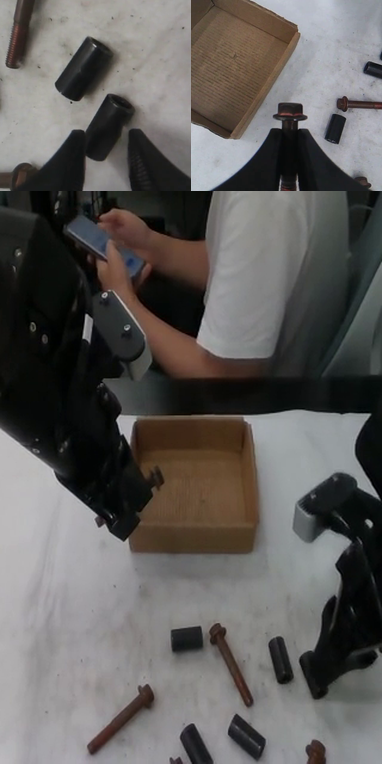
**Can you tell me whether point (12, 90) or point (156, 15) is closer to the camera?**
point (156, 15)

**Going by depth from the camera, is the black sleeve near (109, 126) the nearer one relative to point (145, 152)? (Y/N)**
N

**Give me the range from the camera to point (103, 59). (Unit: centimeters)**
12.6

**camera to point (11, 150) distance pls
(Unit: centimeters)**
16.8

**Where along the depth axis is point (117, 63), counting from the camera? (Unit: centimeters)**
13.5

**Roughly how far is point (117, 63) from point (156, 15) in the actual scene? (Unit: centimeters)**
3.3

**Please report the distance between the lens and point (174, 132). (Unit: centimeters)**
13.0

